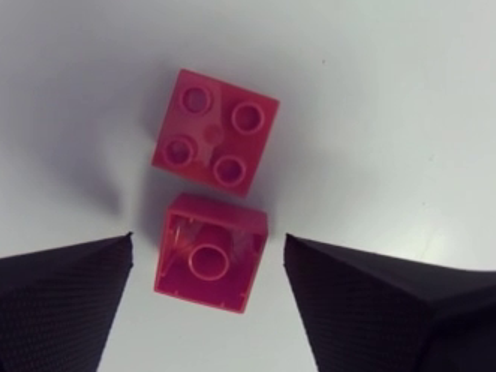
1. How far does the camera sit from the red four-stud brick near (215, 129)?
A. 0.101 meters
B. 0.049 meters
A. 0.101 meters
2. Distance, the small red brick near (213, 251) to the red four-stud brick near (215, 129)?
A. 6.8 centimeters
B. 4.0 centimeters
B. 4.0 centimeters
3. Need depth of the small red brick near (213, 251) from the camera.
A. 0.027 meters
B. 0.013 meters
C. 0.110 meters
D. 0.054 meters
C. 0.110 meters
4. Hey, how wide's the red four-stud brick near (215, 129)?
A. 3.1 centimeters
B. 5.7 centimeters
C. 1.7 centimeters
A. 3.1 centimeters
